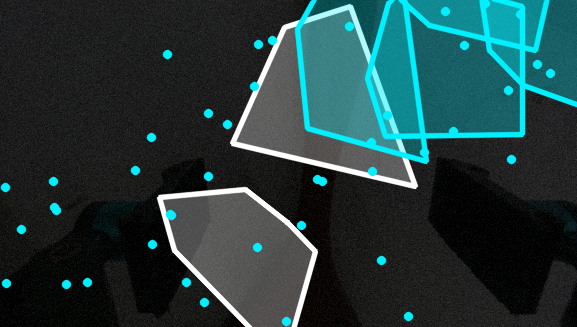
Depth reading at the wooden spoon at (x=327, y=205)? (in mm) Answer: 92 millimeters
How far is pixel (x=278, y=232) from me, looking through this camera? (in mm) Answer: 118 millimeters
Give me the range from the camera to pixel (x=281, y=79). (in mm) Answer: 113 millimeters
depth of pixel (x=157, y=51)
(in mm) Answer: 111 millimeters
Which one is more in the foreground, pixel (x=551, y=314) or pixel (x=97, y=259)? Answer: Pixel (x=97, y=259)
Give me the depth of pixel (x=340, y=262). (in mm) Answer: 119 millimeters
